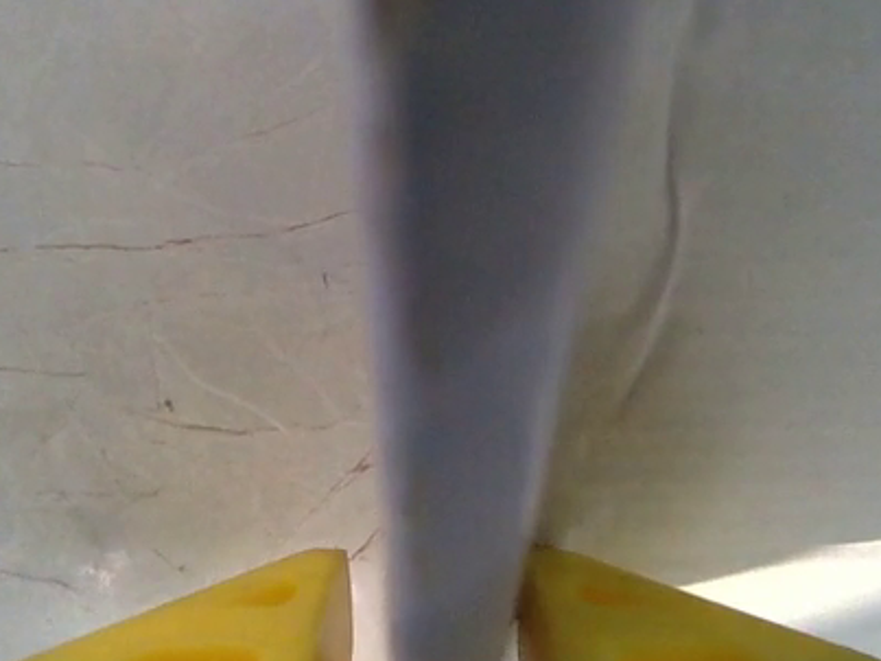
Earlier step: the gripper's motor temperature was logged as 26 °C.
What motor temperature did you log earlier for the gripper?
The logged motor temperature was 26 °C.

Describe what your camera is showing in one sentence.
A blurry, long grey object runs down the middle of the view between two yellow gripper fingers, in front of a pale surface with creases and thin brownish lines.

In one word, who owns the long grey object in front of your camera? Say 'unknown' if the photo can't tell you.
Unknown

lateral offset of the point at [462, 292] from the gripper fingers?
Maybe 4 millimeters right.

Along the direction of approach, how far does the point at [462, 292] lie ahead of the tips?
24 millimeters in the pointing direction.

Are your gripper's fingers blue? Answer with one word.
No

